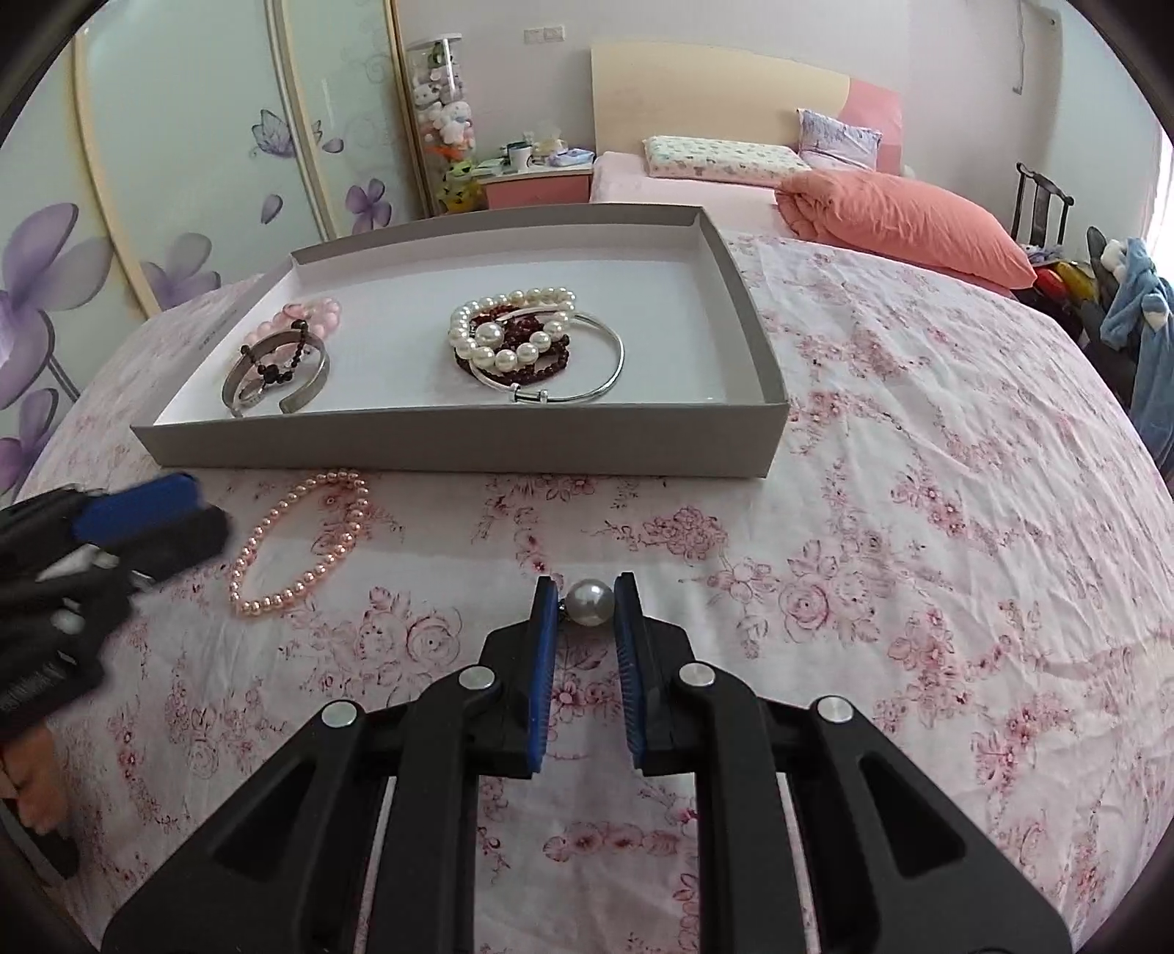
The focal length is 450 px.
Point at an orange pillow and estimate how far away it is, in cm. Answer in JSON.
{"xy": [910, 221], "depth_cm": 73.3}
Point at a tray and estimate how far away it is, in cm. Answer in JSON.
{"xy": [456, 445], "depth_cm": 14.6}
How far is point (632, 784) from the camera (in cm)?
9.4
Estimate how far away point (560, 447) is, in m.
0.143
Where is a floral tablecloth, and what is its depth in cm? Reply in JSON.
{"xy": [881, 588], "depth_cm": 12.1}
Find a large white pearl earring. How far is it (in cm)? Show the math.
Location: (589, 604)
Opposite edges: (588, 579), (588, 626)
Span in pixels = 626 - 579 = 47 px
Real span ≈ 1.3 cm
Distance from the camera = focal length × real span / span in pixels = 450 × 1.3 / 47 = 12.4 cm
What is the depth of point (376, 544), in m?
0.144
